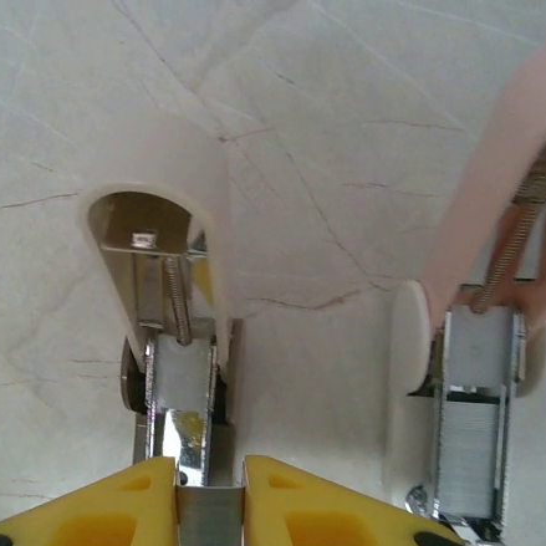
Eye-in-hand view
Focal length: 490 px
In the photo, the metal channel at (468, 435) is found to the right of the gripper.
Between the stapler at (175, 373) and the pink cover at (524, 110), the end effector is closest to the stapler.
Centering the claw on the staples at (210, 535) means moving it 0 cm to the right and 1 cm down.
